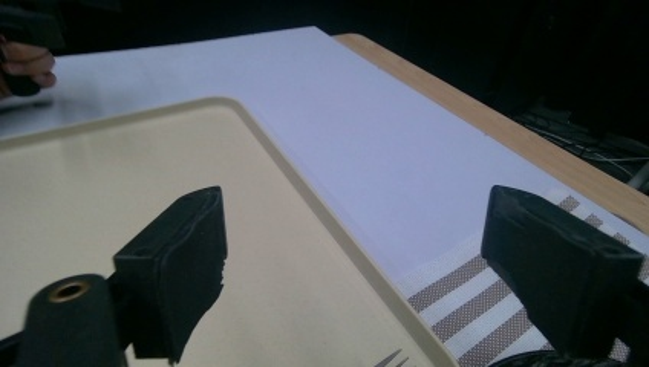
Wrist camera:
<question>Depth-wise, the spot at (247, 106) or the spot at (132, 266): which comes first? Answer in JSON.</question>
<answer>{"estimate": "spot at (132, 266)"}</answer>
<question>Depth-wise, the spot at (309, 279) or the spot at (389, 211): which comes first? Answer in JSON.</question>
<answer>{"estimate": "spot at (309, 279)"}</answer>
<question>Depth-wise, the spot at (129, 216) or the spot at (429, 306): which comes first? Answer in JSON.</question>
<answer>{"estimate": "spot at (429, 306)"}</answer>
<question>distance camera the spot at (54, 231)
(Unit: centimeters) Answer in JSON.</question>
<answer>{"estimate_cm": 24.5}</answer>
<question>distance from the spot at (247, 106) to the spot at (429, 306), in centimeters? Answer in JSON.</question>
<answer>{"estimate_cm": 30.0}</answer>
<question>Could you work out the distance between the spot at (132, 266) and the spot at (389, 211), in centimeters? Answer in JSON.</question>
<answer>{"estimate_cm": 24.7}</answer>
<question>Please estimate how far the spot at (54, 231) lies from the spot at (129, 216). (Unit: centimeters) Answer in JSON.</question>
<answer>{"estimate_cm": 5.0}</answer>
